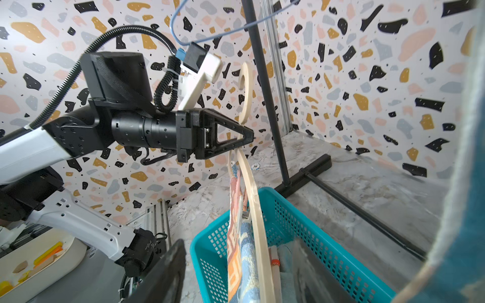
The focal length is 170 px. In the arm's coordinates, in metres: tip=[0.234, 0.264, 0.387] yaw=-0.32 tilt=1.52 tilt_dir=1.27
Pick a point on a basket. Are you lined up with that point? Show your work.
Basket: pixel (302, 223)
Spot straight below the gripper: below the image
Error right in the image ~ 0.070 m
Error up in the image ~ 0.206 m
Image right, in the arm's axes = (cos(yaw), sin(yaw)) = (cos(-0.32), sin(-0.32)) = (0.949, -0.315)
Image up, in the arm's axes = (-sin(yaw), cos(yaw)) = (0.315, 0.949)
Move = error right * image right + error up * image up = 0.070 * (0.949, -0.315) + 0.206 * (0.315, 0.949) = (0.131, 0.173) m
New position = tip + move = (0.234, 0.264) + (0.131, 0.173) = (0.365, 0.437) m
Length of the move = sqrt(0.131**2 + 0.173**2) = 0.217 m
Lined up (within 0.02 m)? 0.217 >= 0.02, so no
